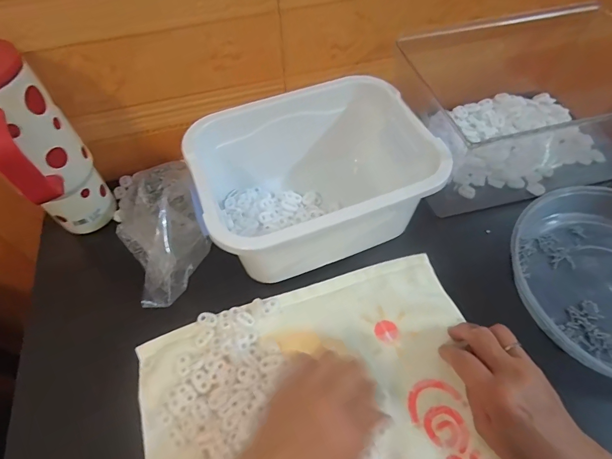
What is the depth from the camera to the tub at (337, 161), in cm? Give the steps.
Opposite edges: (204, 223), (444, 142)
Real size across the view ≈ 30.1 cm
Size in the image = √((444 − 204)² + (223 − 142)²) = 253 px
Focal length ≈ 360 px
Depth = focal length × real size / size in the image = 360 × 30.1 / 253 = 42.8 cm
